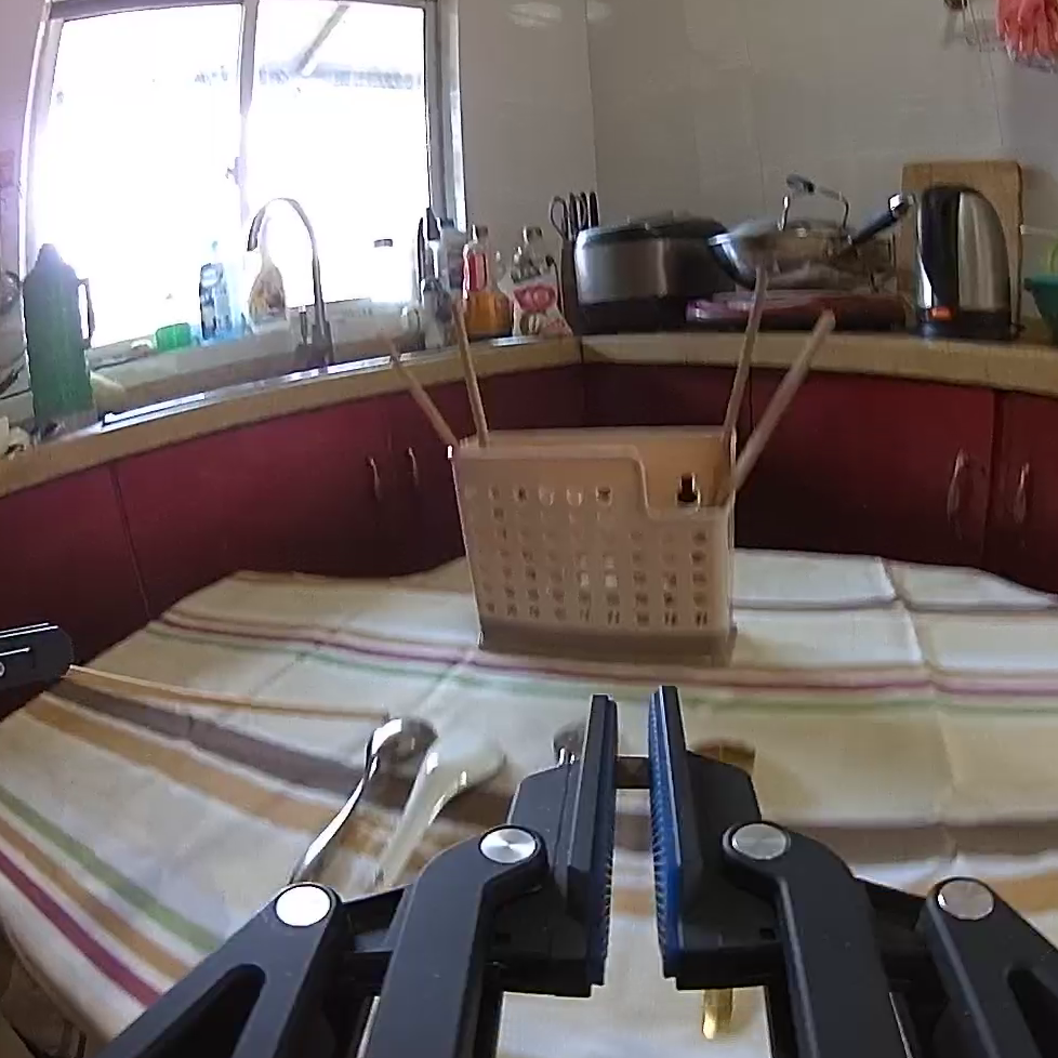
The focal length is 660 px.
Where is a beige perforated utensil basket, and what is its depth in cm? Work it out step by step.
Location: (592, 559)
Opposite edges: (466, 547), (732, 545)
Apparent size = √((732 − 466)² + (547 − 545)²) = 266 px
True size ≈ 18.4 cm
Depth = focal length × true size ÷ apparent size = 660 × 18.4 ÷ 266 = 45.7 cm
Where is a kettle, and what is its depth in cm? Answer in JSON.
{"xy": [964, 287], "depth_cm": 77.8}
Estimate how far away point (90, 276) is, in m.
1.006
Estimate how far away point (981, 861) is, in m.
0.247
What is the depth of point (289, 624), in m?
0.535
